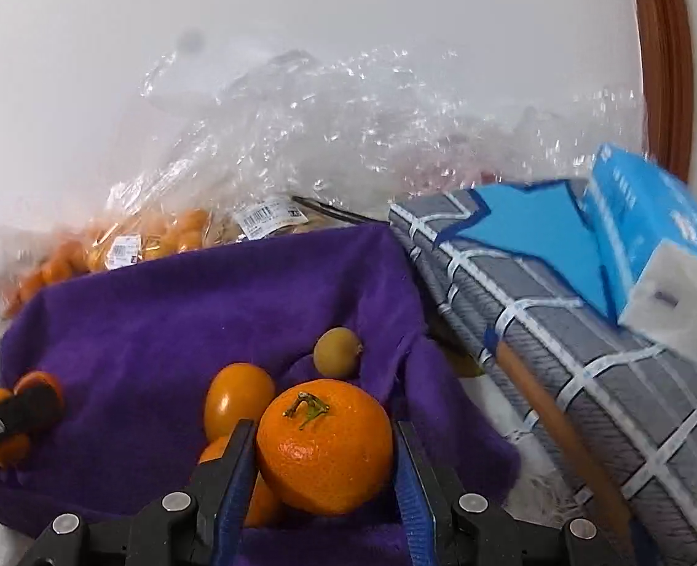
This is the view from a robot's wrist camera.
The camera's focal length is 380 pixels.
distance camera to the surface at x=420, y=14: 32 cm
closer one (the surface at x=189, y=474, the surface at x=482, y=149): the surface at x=189, y=474
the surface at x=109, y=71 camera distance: 33 cm
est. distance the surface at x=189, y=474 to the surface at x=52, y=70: 50 cm
